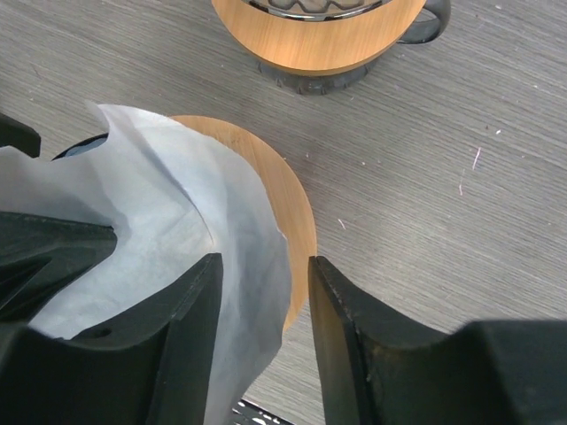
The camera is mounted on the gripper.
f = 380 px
Which side would I find the round wooden collar at 290,203 on relative to my fingers, left or right? Format: JSON

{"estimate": "right"}

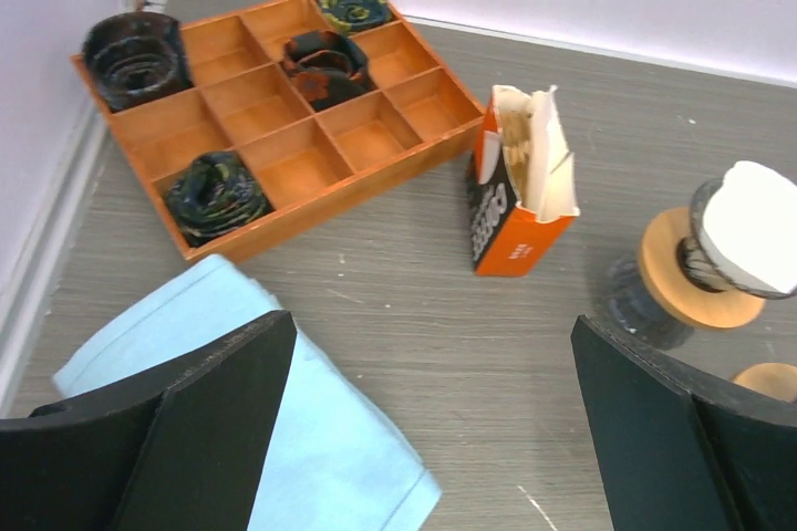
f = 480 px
Which side would I find the orange filter box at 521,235 on relative to my fingers, left or right? Format: JSON

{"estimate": "right"}

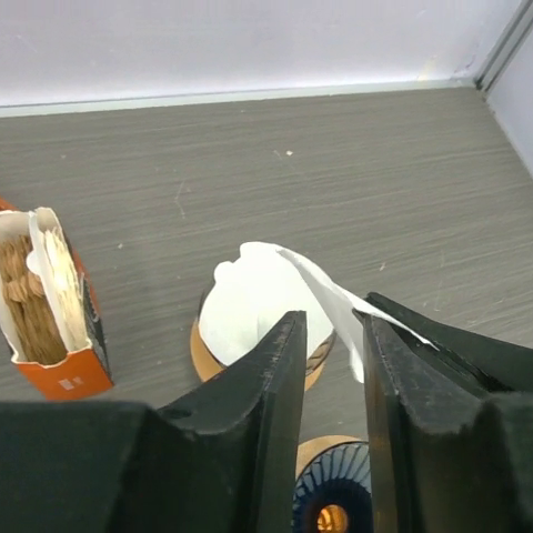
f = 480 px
Which side would I find the orange box at 74,378 on relative to my fingers, left or right? Format: JSON

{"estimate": "left"}

